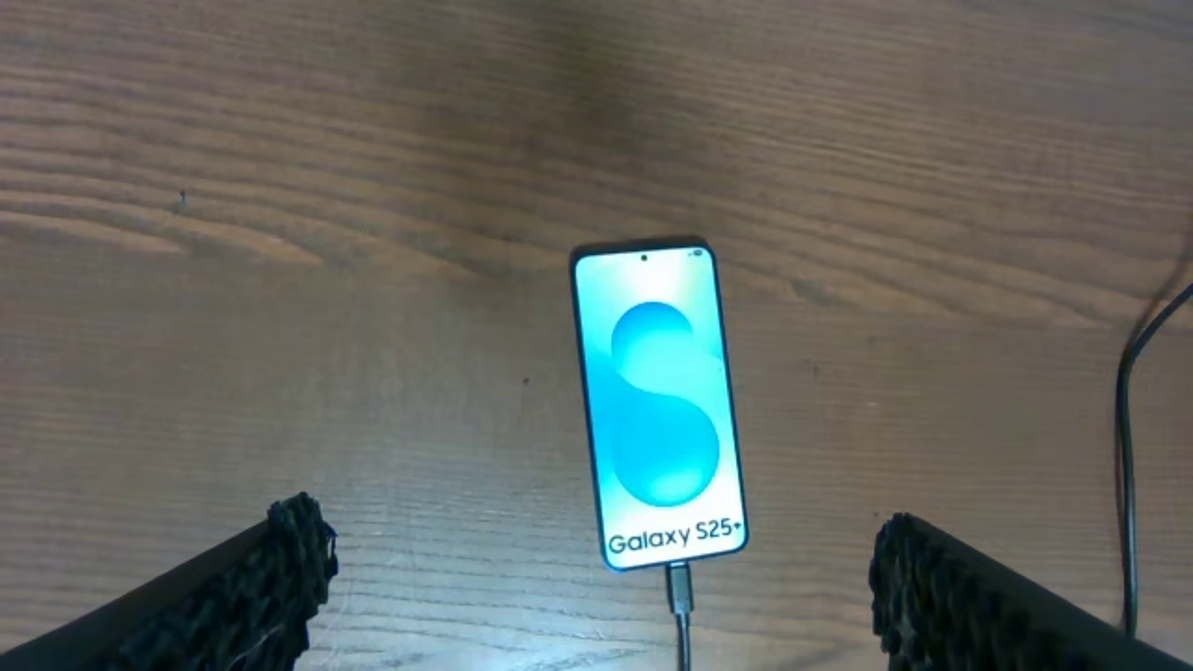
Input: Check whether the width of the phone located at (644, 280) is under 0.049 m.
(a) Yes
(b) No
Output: (b)
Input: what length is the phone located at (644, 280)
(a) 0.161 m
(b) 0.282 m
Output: (a)
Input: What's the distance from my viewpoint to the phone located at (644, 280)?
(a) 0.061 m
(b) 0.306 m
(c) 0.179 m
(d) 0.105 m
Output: (b)
